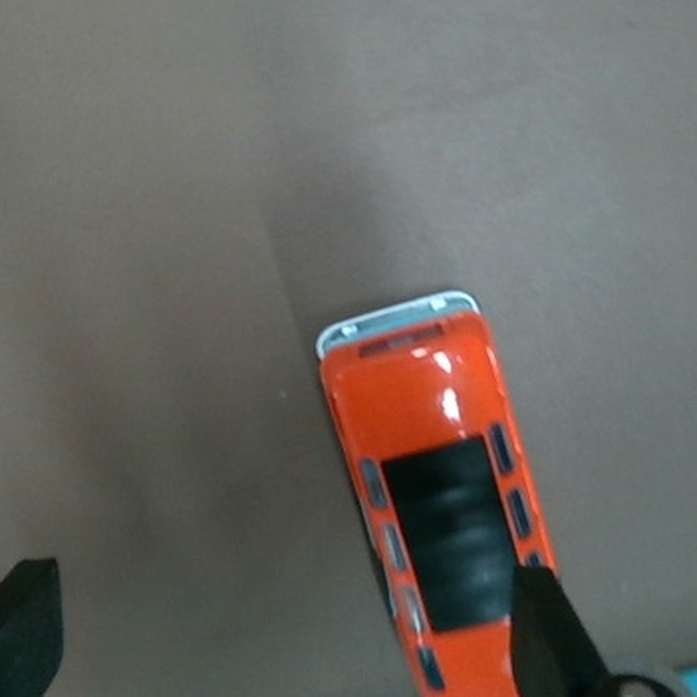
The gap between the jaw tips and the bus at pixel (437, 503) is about 81 mm.
